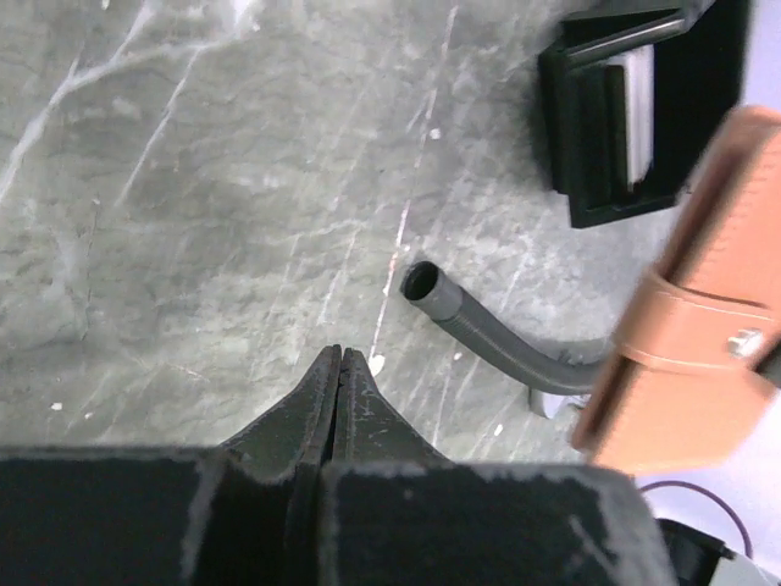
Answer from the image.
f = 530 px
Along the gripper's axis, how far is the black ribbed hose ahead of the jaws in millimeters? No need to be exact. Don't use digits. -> ninety-three millimetres
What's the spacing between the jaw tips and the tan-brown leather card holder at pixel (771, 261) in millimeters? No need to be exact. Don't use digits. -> one hundred thirteen millimetres
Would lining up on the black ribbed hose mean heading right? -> yes
